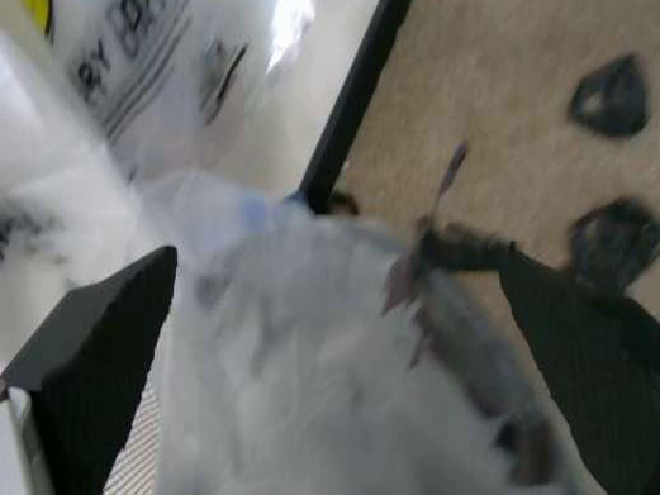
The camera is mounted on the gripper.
Q: What's the camera's distance to the surface at (76, 115)?
A: 201 millimeters
Q: how far away is the surface at (621, 246) from the surface at (31, 423)
A: 424 millimeters
Q: Which one is more distant from the lens: the surface at (621, 246) or the surface at (527, 34)?
A: the surface at (527, 34)
Q: Of the surface at (587, 132) and the surface at (31, 423), which has the smaller depth?
A: the surface at (31, 423)
Q: Can you tell how far the surface at (22, 262) is from the camera?
A: 266 millimeters
Q: Let me check the distance from the surface at (22, 262) to the surface at (122, 401).
A: 242 millimeters
Q: Can you tell how far the surface at (122, 401) is from the camera?
A: 89 millimeters
